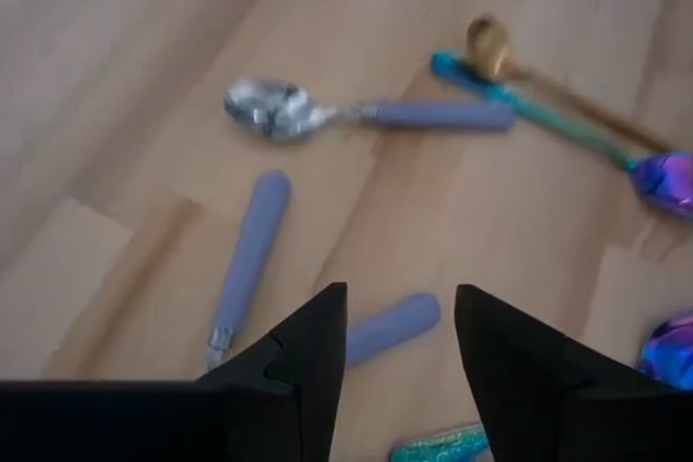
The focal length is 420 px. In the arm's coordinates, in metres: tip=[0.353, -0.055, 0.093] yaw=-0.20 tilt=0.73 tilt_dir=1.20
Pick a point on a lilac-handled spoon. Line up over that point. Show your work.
Lilac-handled spoon: at (393, 325)
Where the gripper would land: (362, 347)
Error right in the image ≈ 0.015 m
Error up in the image ≈ 0.010 m
Image right, in the arm's axes = (cos(yaw), sin(yaw)) = (cos(-0.20), sin(-0.20)) = (0.980, -0.199)
Image up, in the arm's axes = (-sin(yaw), cos(yaw)) = (0.199, 0.980)
Move = error right × image right + error up × image up = 0.015 × (0.980, -0.199) + 0.010 × (0.199, 0.980) = (0.017, 0.007) m
Goal = tip + move = (0.353, -0.055) + (0.017, 0.007) = (0.370, -0.048) m
Length of the move = √(0.017² + 0.007²) = 0.018 m
Lined up already (within 0.02 m)? 0.018 < 0.02, so yes
